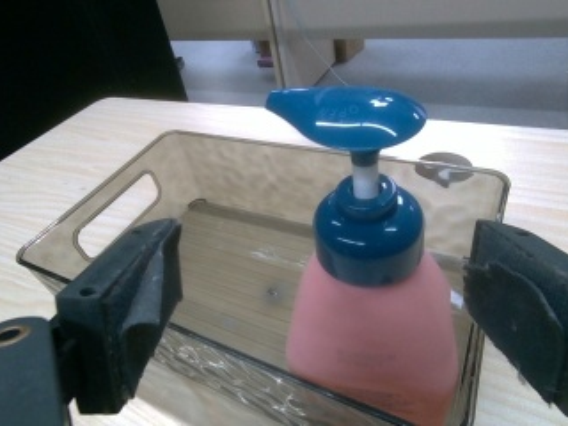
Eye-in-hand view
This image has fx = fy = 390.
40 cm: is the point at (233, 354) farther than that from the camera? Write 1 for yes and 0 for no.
0

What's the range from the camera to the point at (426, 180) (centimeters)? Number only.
24.6

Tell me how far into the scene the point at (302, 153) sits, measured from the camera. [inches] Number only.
11.0

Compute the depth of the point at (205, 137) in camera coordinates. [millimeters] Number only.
313

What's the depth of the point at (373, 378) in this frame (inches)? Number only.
5.4

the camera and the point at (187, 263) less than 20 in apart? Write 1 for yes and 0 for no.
1

